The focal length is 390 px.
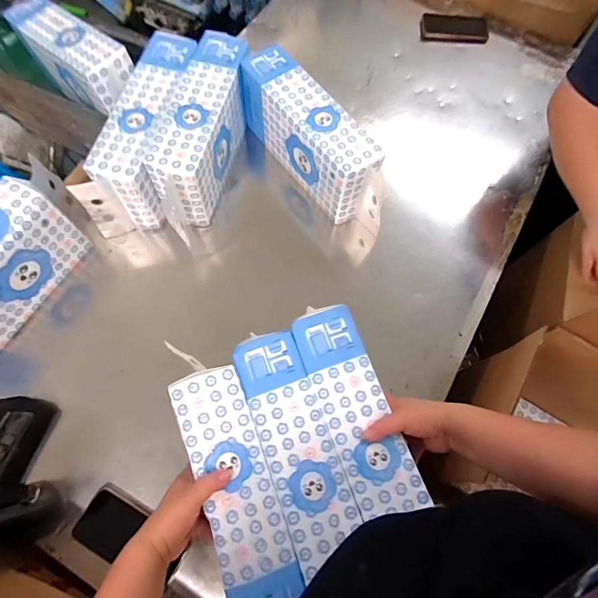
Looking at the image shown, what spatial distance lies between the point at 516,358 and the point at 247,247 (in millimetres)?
602

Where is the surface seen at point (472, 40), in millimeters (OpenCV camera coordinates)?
(432, -645, 977)

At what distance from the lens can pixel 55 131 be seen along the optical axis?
2.929 ft

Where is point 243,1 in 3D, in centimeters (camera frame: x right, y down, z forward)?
(-22.6, -120.7, 158.9)

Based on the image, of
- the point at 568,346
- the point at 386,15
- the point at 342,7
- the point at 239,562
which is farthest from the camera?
the point at 342,7

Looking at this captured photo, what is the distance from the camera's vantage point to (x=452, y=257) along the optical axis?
80.4 cm

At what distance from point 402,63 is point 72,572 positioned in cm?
118.3

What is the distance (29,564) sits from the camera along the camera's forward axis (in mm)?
566

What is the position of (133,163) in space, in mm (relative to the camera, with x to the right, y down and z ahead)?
(-271, -221, 641)

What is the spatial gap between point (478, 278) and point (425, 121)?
1.384ft

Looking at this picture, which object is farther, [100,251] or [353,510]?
[100,251]

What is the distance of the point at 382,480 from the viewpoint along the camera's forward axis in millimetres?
483

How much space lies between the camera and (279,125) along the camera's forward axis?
743 mm

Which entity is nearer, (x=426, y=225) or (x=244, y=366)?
(x=244, y=366)

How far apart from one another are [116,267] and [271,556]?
2.107ft

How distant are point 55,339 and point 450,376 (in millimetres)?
732

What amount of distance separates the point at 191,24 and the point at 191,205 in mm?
1514

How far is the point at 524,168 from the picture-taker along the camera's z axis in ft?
2.805

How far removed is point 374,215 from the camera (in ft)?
2.423

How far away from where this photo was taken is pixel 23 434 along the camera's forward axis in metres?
0.623

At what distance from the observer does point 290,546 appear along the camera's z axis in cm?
45.8

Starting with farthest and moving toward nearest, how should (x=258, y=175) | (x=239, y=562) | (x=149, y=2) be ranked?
(x=149, y=2), (x=258, y=175), (x=239, y=562)

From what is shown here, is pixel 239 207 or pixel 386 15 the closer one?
pixel 239 207
